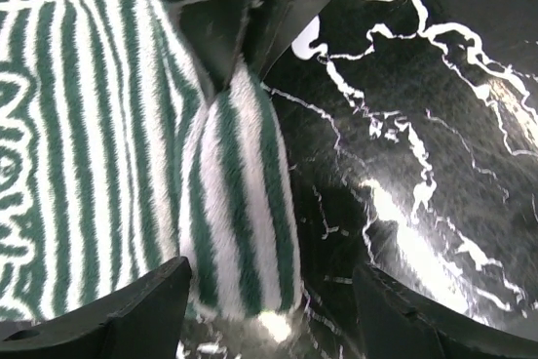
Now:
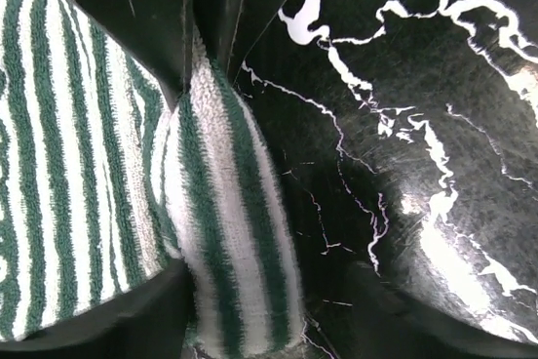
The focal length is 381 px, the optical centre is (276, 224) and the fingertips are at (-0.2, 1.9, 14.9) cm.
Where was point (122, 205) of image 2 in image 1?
[144, 189]
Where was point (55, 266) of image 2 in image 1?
[79, 248]
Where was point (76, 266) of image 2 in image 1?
[98, 247]
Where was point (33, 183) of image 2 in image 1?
[60, 175]
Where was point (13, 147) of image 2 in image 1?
[42, 143]
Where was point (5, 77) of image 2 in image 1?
[36, 82]
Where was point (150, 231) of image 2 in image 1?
[167, 212]
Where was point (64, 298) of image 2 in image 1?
[87, 275]
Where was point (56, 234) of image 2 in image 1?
[80, 219]
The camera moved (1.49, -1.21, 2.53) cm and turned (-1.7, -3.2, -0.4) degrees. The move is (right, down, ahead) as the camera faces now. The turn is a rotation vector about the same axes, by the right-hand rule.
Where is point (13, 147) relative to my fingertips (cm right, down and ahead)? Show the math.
Match in image 1: (42, 143)
Lens distortion: small
With the camera's turn undone = (42, 143) rotated by (1.7, 3.2, 0.4) degrees = (70, 132)
Shift in x = 70 - 13 = 57 px
Pixels from centre = 70 - 276 = -206 px
Depth = (focal length × move right - pixels from centre × move ahead) / shift = (381 × 1.49 - (-206) × 2.53) / 57 = (567.69 - (-521.18)) / 57 = 1088.87 / 57 = 19.1 cm
Right of the camera ≈ -13.4 cm
Down from the camera ≈ -3.9 cm
Offset = (right, down, depth) - fingertips = (-13.4, -3.9, 19.1) - (-0.2, 1.9, 14.9) = (-13.2, -5.8, 4.2) cm
If I closed now, would that point be between the fingertips? no
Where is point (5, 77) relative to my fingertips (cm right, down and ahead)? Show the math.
Match in image 1: (36, 82)
Lens distortion: small
With the camera's turn undone = (36, 82) rotated by (1.7, 3.2, 0.4) degrees = (63, 72)
Shift in x = 63 - 5 = 58 px
Pixels from centre = 63 - 276 = -213 px
Depth = (focal length × move right - pixels from centre × move ahead) / shift = (381 × 1.49 - (-213) × 2.53) / 58 = (567.69 - (-538.89)) / 58 = 1106.58 / 58 = 19.1 cm
Right of the camera ≈ -13.8 cm
Down from the camera ≈ -7.4 cm
Offset = (right, down, depth) - fingertips = (-13.8, -7.4, 19.1) - (-0.2, 1.9, 14.9) = (-13.6, -9.3, 4.2) cm
If I closed now, would that point be between the fingertips? no
